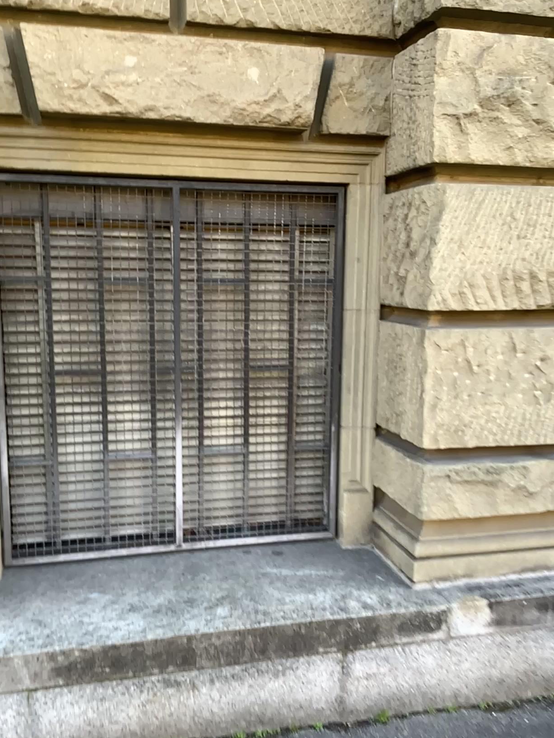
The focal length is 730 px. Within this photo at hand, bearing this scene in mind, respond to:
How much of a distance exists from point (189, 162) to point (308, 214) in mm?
567

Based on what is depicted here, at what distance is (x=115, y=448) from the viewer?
9.98 feet

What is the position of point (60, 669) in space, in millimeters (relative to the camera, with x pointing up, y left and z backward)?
(-977, 704, -2344)

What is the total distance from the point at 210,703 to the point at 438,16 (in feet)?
8.24

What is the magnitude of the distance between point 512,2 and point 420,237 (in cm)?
87

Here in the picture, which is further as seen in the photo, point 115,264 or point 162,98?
point 115,264

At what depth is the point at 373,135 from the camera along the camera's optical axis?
2.85 m

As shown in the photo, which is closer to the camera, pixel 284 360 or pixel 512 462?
pixel 512 462

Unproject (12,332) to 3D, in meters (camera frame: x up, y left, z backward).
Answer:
(0.14, 1.03, -2.84)

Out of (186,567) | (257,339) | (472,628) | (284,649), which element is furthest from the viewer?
(257,339)

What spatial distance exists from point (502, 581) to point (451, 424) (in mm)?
684

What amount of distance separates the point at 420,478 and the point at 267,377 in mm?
833

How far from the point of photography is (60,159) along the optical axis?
8.68 feet

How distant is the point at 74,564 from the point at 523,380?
1904mm

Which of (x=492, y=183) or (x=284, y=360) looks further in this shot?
(x=284, y=360)

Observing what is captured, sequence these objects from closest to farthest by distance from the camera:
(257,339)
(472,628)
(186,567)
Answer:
1. (472,628)
2. (186,567)
3. (257,339)

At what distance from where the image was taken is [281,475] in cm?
322

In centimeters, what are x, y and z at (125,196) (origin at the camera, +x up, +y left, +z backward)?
(68, 60, -286)

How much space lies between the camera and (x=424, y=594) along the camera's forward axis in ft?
8.86

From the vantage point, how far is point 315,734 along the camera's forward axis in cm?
255

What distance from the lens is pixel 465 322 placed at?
8.75 ft

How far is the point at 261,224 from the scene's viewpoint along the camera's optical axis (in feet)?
9.95

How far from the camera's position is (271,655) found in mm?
2515
